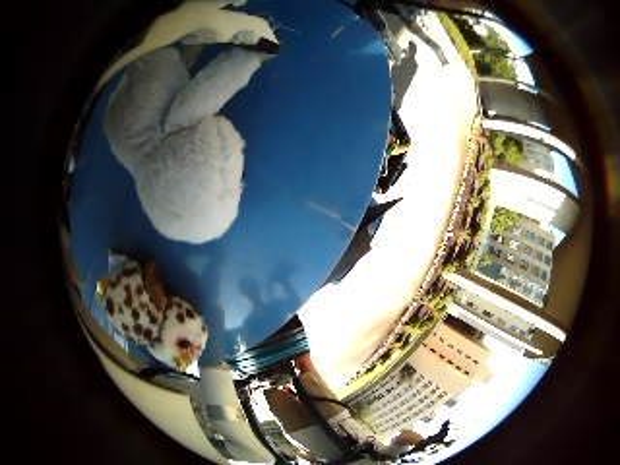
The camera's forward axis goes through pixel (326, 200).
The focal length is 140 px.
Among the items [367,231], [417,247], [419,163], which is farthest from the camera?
[417,247]

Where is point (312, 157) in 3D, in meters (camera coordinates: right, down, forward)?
(-0.012, -0.066, 0.162)

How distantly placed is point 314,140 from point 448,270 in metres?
5.089

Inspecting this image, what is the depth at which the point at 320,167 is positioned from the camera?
0.170 metres

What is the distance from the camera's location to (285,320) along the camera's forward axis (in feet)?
0.692

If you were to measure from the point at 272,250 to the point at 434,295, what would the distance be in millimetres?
5348

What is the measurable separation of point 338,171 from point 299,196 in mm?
61

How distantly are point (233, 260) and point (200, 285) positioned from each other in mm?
58

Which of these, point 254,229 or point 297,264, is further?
point 297,264

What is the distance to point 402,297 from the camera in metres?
2.535

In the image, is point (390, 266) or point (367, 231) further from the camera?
point (390, 266)

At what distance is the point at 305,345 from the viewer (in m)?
0.321

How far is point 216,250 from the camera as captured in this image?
0.434 ft

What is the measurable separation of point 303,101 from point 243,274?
21.3cm

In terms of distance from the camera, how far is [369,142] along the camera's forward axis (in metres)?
0.196

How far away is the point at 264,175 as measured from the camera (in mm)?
140

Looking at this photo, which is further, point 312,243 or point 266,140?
point 312,243

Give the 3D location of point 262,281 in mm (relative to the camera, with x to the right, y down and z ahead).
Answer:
(-79, 87, 171)

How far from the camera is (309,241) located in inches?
7.46

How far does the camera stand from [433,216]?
7.382 feet

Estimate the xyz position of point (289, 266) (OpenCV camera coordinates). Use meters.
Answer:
(-0.044, 0.069, 0.185)

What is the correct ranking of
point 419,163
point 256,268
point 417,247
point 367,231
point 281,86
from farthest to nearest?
point 417,247
point 419,163
point 367,231
point 256,268
point 281,86

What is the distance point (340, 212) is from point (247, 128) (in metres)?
0.152
